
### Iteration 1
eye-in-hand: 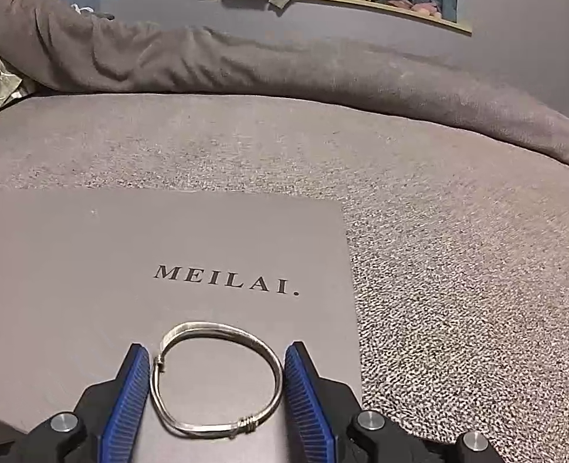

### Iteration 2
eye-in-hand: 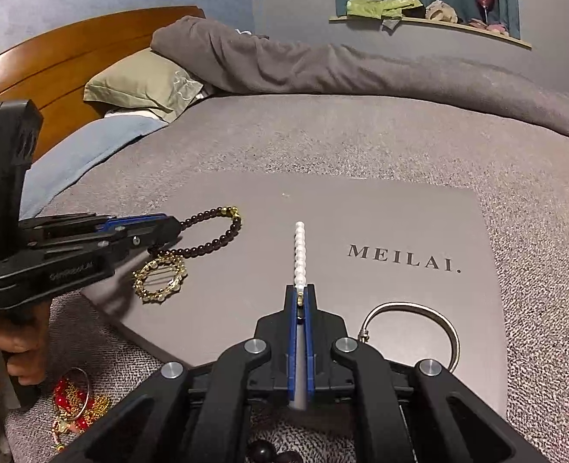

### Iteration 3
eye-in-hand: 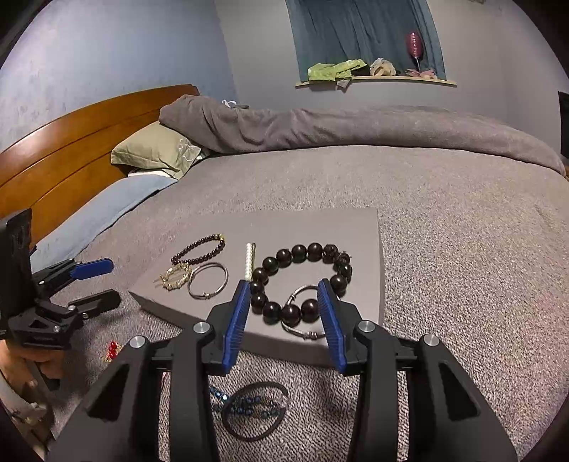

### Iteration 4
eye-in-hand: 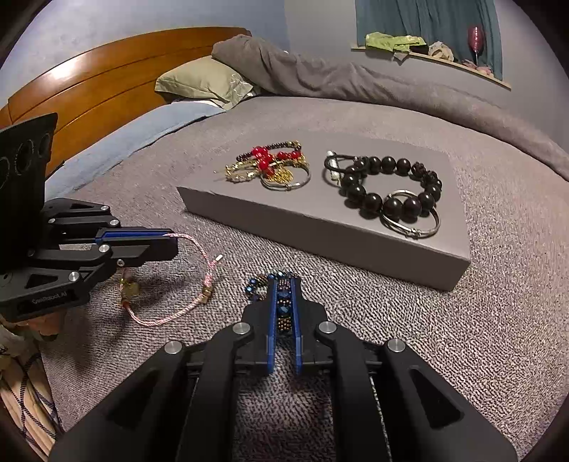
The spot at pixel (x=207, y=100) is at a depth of 729 millimetres.
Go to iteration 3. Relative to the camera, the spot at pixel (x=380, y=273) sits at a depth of 168 millimetres.
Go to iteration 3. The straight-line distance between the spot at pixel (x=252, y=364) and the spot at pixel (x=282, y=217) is 177 millimetres.
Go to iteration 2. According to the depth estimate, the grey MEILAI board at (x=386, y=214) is 171 millimetres from the camera.
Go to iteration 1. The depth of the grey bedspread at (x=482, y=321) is 198 millimetres.
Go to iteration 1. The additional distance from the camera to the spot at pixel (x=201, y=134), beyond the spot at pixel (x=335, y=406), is 387 millimetres.
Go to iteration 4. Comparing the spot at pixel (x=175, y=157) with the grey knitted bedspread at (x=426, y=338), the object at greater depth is the spot at pixel (x=175, y=157).
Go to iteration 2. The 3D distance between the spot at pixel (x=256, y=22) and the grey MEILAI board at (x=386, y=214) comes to 2359 millimetres.
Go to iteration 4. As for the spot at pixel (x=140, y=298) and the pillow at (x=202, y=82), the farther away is the pillow at (x=202, y=82).
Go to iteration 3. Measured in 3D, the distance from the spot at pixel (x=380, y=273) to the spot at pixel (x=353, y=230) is 67 millimetres.
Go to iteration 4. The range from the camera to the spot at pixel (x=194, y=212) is 237 millimetres.
